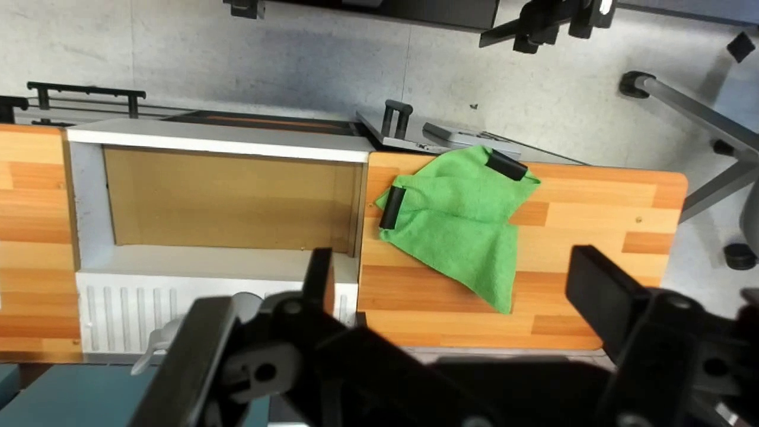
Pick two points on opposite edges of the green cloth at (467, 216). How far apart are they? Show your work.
Real span ≈ 15.6 cm
Edges: (434, 270), (505, 155)
Span in pixels = sqrt((505 - 434)^2 + (270 - 155)^2) = 135 px
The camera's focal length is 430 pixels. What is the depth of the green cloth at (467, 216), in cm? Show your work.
Depth = focal length * real span / span in pixels = 430 * 15.6 / 135 = 49.7 cm
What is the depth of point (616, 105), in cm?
111.9
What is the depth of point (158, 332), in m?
0.51
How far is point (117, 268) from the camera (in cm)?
53.1
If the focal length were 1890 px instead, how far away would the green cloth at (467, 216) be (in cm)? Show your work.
Depth = focal length * real span / span in pixels = 1890 * 15.6 / 135 = 218.4 cm
